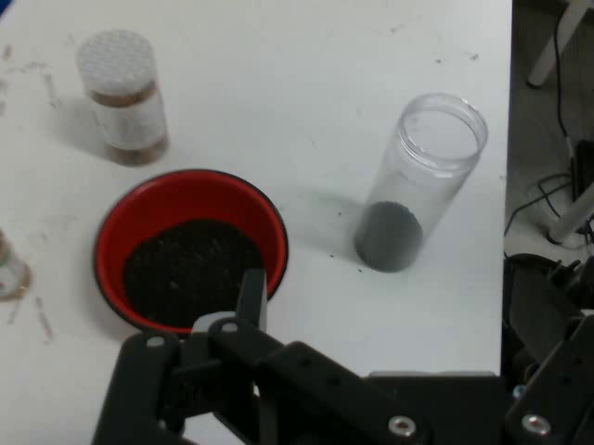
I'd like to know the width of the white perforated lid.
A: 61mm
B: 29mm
A
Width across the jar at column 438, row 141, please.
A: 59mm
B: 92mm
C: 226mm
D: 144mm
A
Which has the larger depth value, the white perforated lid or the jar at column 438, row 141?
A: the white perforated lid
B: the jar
A
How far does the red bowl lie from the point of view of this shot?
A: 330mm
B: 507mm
B
